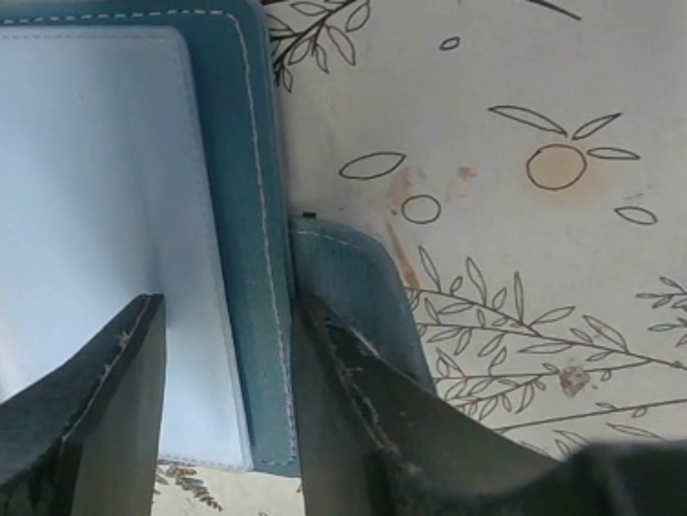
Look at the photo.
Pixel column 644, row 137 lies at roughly 12.3 centimetres from the camera.
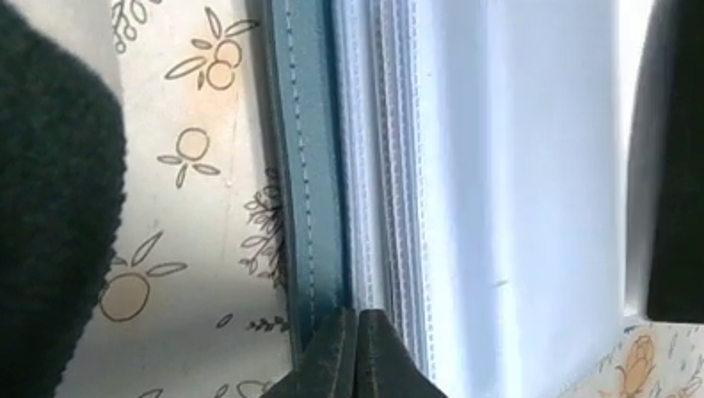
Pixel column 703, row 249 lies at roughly 19.4 centimetres from the camera.
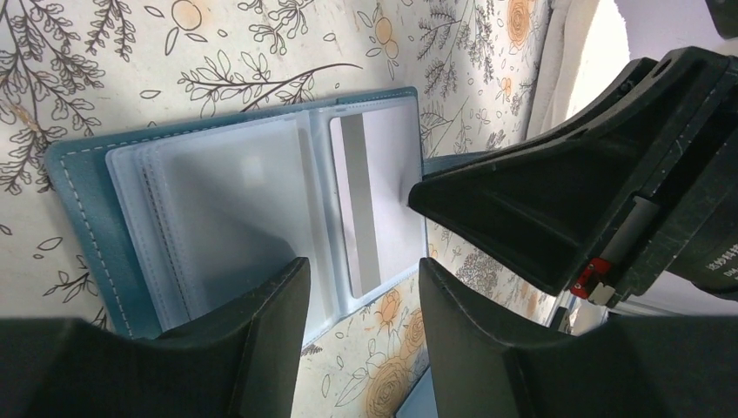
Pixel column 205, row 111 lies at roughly 12.5 centimetres from the camera.
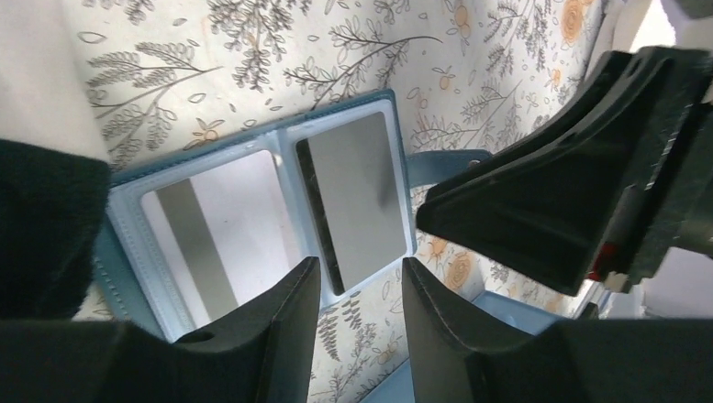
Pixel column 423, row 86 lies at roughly 23.5 centimetres from the camera.
